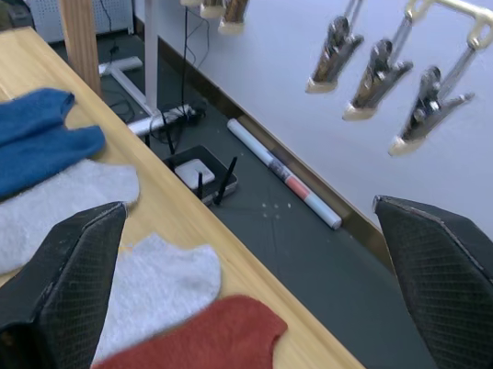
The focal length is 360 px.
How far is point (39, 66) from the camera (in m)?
0.636
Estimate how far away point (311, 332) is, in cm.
36.0
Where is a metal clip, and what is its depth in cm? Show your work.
Location: (381, 76)
Edge pixels: (369, 62), (395, 83)
Span in the image = sqrt((395 - 369)^2 + (83 - 62)^2) = 33 px
Physical span ≈ 2.4 cm
Depth = focal length * physical span / span in the image = 360 * 2.4 / 33 = 26.2 cm
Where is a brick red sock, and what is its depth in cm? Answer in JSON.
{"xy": [219, 352], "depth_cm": 32.9}
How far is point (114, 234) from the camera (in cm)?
9.5
